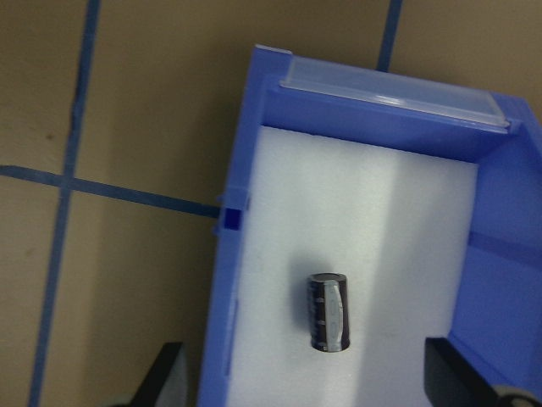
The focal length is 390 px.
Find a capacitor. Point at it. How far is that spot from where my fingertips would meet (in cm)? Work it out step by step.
Where the fingertips would meet: pixel (302, 348), depth ≈ 16.0 cm
Capacitor: pixel (326, 287), depth ≈ 27.8 cm
Ahead = object depth − fingertip depth = 27.8 − 16.0 = 11.8 cm
Right of the fingertips ≈ 2.5 cm
Down from the fingertips ≈ 0.2 cm
Straight-line distance = √(ahead² + right² + down²) = √(11.8² + 2.5² + 0.2²) = 12.1 cm
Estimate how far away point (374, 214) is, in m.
0.309
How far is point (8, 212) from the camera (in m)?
0.296
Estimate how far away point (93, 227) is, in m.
0.302
